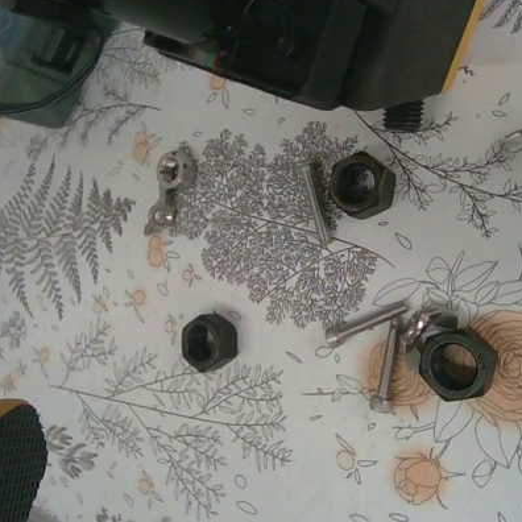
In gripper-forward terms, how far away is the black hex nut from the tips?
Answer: Approx. 132 millimetres.
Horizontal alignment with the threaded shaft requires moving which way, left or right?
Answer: From what I can see, right.
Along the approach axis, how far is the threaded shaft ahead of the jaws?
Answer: About 125 millimetres along the axis.
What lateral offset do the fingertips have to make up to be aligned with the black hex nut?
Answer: It comes to 42 millimetres left.
